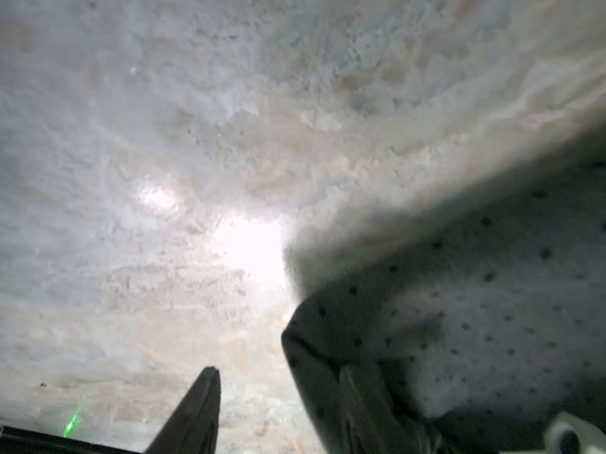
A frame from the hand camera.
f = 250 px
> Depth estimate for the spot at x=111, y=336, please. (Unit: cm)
16.1 cm
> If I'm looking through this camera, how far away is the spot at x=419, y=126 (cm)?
10.5 cm
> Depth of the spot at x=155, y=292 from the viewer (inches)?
5.6 in
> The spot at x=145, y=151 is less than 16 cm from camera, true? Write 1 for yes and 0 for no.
1
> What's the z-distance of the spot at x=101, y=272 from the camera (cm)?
13.3 cm
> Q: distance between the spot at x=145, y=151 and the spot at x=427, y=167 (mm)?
120 mm
